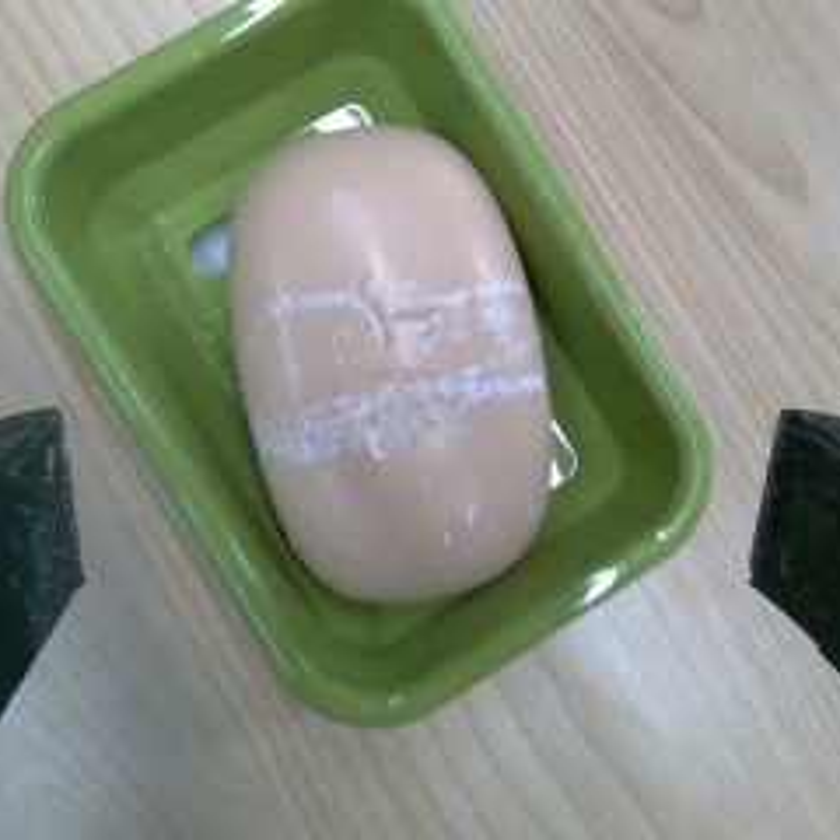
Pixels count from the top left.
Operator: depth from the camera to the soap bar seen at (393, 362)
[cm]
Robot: 13.2 centimeters
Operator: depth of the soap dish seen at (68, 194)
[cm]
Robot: 14.1 centimeters
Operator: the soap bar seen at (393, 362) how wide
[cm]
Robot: 5.5 centimeters
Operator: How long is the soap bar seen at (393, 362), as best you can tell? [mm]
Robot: 89 millimeters
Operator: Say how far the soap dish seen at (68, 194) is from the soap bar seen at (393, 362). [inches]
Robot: 2.7 inches
